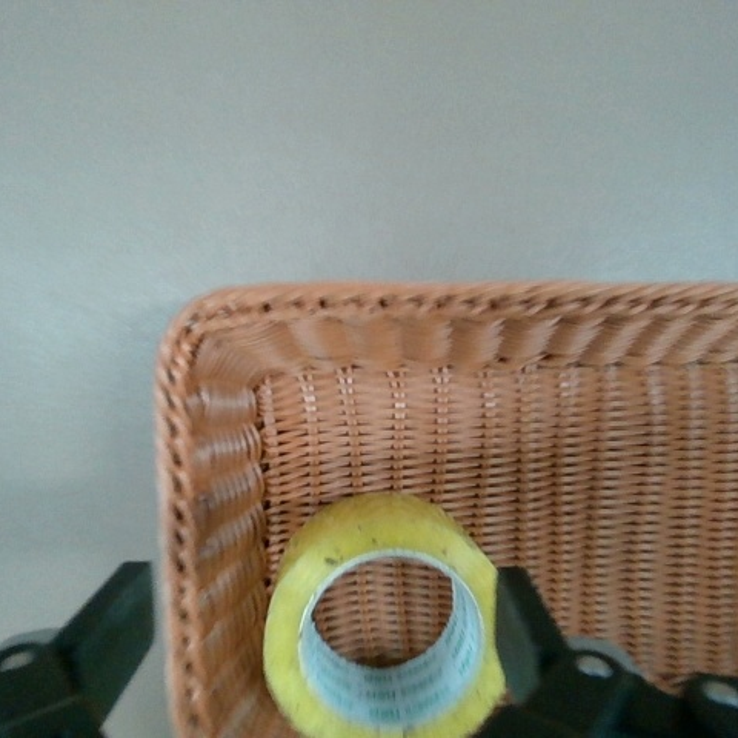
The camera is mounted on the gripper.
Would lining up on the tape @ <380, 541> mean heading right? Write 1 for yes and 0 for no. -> 1
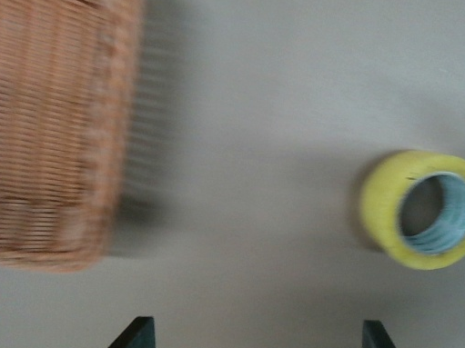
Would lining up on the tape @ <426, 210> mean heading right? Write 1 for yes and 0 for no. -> 1
